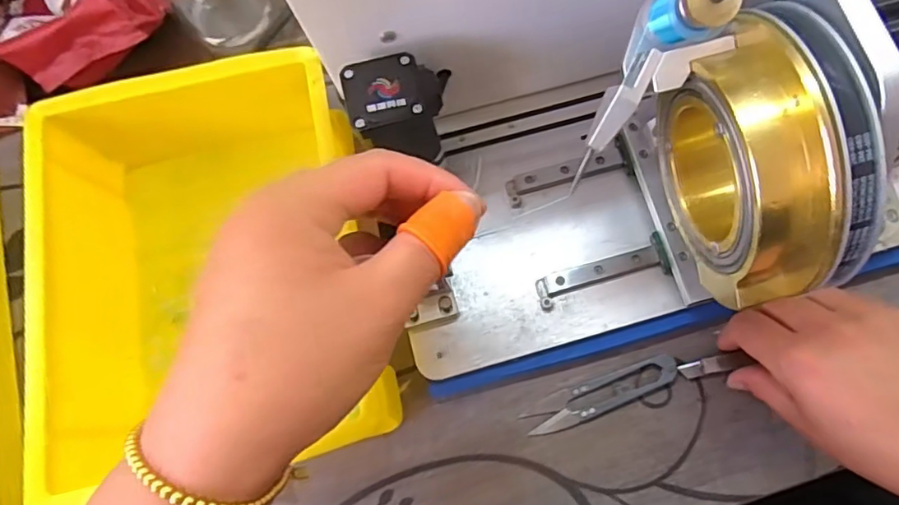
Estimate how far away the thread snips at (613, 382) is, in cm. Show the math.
Edge pixels: (530, 432), (678, 368)
Actual span ≈ 10.2 cm
Span in the image = √((678 - 530)² + (432 - 368)²) = 161 px
Focal length ≈ 570 px
Distance from the camera = focal length × actual span / span in the image = 570 × 10.2 / 161 = 36.1 cm
